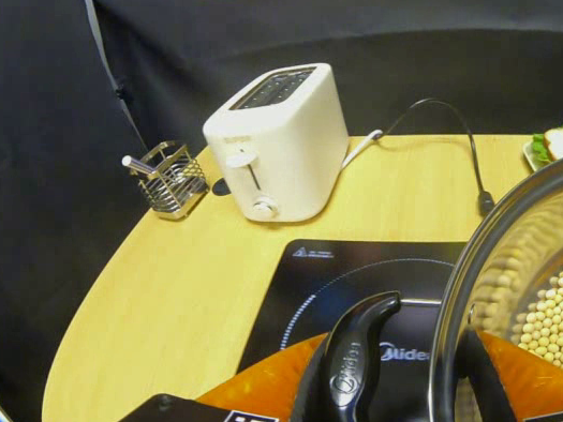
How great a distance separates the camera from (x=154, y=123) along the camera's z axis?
0.768 metres

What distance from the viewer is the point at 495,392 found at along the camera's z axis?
0.242 feet

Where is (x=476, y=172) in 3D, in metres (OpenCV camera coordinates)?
(0.256, -0.057, 0.398)

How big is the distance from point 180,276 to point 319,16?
491 millimetres

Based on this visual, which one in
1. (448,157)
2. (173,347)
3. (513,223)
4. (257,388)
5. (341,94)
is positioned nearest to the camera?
(257,388)

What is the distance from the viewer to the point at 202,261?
1.390 ft

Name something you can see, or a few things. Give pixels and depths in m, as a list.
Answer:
- induction cooktop [330,283]: 0.288 m

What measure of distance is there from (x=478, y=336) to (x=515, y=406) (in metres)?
0.048

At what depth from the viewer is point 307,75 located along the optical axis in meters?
0.426

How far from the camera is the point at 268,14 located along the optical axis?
20.24 inches

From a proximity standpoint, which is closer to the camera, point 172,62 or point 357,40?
point 357,40

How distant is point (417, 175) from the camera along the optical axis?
43.7 cm

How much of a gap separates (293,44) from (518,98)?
0.414 m

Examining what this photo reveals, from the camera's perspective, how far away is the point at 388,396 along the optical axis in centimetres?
19.4

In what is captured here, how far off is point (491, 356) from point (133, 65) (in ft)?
2.710

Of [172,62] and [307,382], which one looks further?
[172,62]

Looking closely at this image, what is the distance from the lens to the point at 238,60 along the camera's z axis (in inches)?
23.25

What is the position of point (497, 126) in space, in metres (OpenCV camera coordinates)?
(0.377, -0.175, 0.507)
